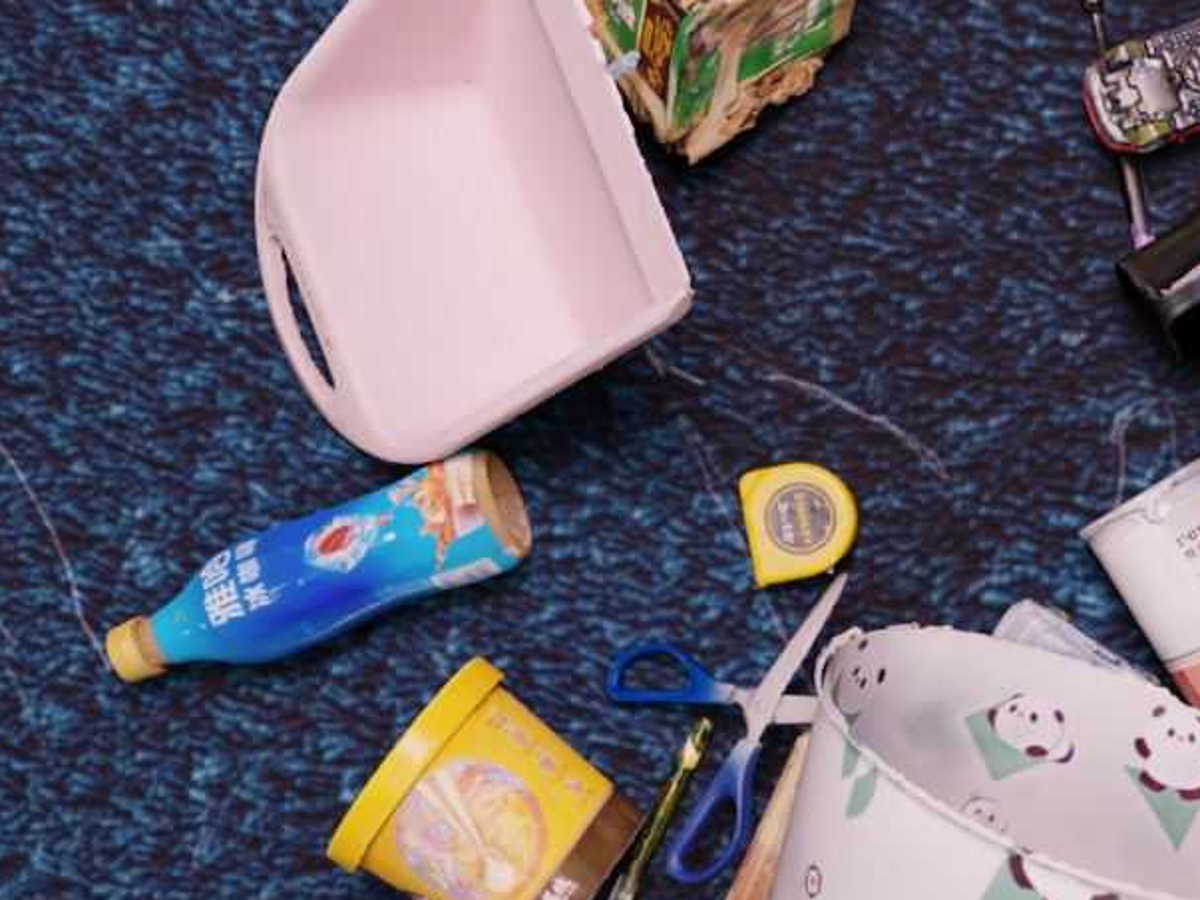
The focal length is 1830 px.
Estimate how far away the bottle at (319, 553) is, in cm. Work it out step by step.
Edge pixels: (110, 660), (522, 496)
Real size parallel to the image plane ≈ 22.3 cm
Apparent size = √((522 − 110)² + (660 − 496)²) = 443 px
Distance = focal length × real size ÷ apparent size = 1830 × 22.3 ÷ 443 = 92.1 cm
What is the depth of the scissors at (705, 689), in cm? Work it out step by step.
Edge pixels: (606, 679), (838, 599)
Real size parallel to the image plane ≈ 11.9 cm
Apparent size = √((838 − 606)² + (679 − 599)²) = 245 px
Distance = focal length × real size ÷ apparent size = 1830 × 11.9 ÷ 245 = 88.9 cm
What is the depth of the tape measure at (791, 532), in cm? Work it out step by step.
Edge pixels: (798, 462), (798, 580)
Real size parallel to the image plane ≈ 5.8 cm
Apparent size = 580 − 462 = 118 px
Distance = focal length × real size ÷ apparent size = 1830 × 5.8 ÷ 118 = 89.9 cm
